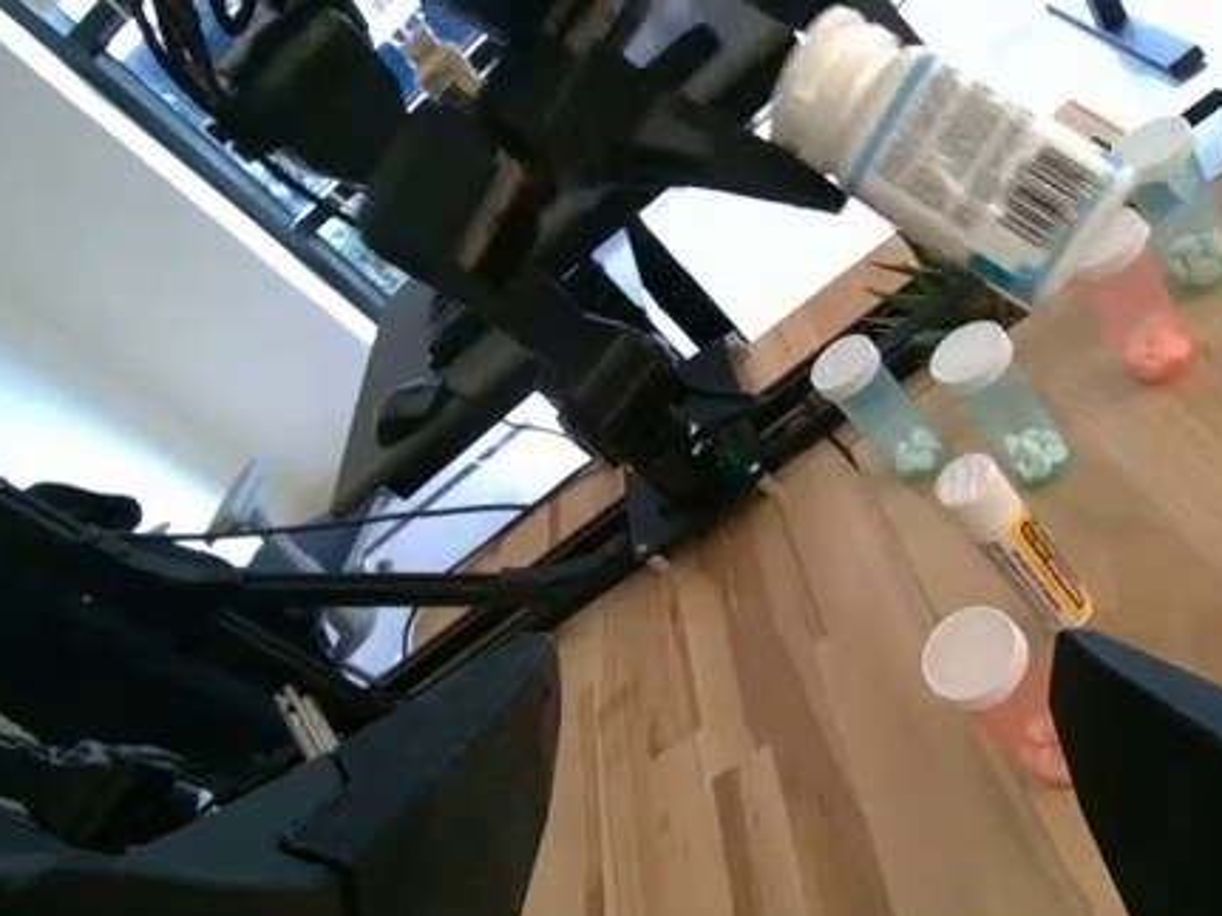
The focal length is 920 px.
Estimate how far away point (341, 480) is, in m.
1.107
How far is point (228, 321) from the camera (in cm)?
334.0
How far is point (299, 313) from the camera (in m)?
3.417
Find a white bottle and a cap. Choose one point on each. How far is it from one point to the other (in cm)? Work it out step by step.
White bottle: at (988, 182), depth ≈ 22.9 cm
Cap: at (976, 650), depth ≈ 23.0 cm
Gap across the image ≈ 11.7 cm
Depth gap = 23.0 − 22.9 = 0.1 cm
Total distance = √(gap across the image² + depth gap²) = √(11.7² + 0.1²) = 11.7 cm
